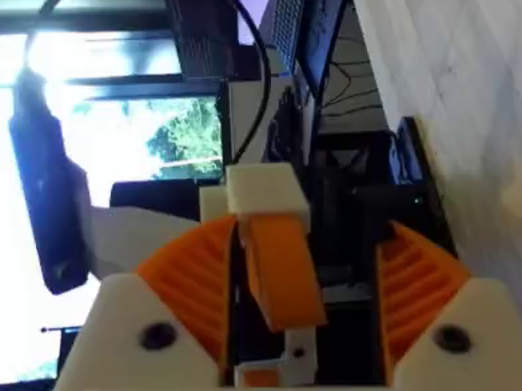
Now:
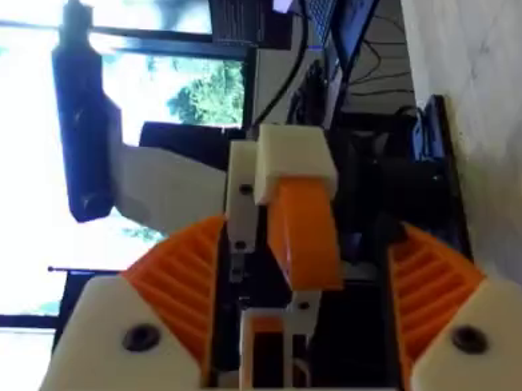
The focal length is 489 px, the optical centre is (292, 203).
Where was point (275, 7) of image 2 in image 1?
[241, 40]
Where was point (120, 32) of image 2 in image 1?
[92, 82]
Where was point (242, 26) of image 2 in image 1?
[210, 62]
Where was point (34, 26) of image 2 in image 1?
[3, 86]
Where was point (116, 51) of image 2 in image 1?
[90, 100]
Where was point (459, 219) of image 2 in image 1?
[446, 241]
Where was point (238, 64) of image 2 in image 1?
[211, 99]
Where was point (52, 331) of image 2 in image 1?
out of view
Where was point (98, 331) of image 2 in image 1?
on the gripper
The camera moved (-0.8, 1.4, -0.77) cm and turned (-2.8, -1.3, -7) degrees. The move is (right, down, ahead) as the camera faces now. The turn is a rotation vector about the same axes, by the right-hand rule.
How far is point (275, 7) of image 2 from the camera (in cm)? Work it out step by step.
Same point in image 1: (241, 40)
Lens distortion: small
Without the rotation = (241, 40) rotated by (2.8, 1.3, 7) degrees = (273, 9)
Parallax in x = 273 − 275 = -2 px, too small to triangulate
Estimated depth ≈ 198.4 cm
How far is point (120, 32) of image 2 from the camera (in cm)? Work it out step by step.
Same point in image 1: (92, 82)
Lens distortion: small
Without the rotation = (92, 82) rotated by (2.8, 1.3, 7) degrees = (120, 34)
Parallax in y = 34 − 32 = 2 px, too small to triangulate
Estimated depth ≈ 303.0 cm
